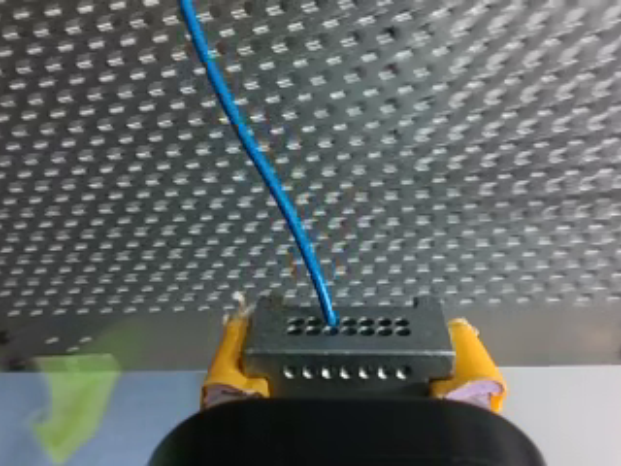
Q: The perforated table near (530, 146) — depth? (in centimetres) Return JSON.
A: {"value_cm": 35.1}
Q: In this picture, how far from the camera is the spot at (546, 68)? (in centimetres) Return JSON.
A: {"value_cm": 32.6}
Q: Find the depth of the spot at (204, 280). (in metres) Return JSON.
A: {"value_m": 0.443}
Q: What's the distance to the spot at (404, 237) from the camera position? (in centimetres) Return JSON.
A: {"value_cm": 39.8}
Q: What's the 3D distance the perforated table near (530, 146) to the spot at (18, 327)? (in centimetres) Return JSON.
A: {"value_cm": 42.2}
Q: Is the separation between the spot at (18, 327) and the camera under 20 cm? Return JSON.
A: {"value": false}
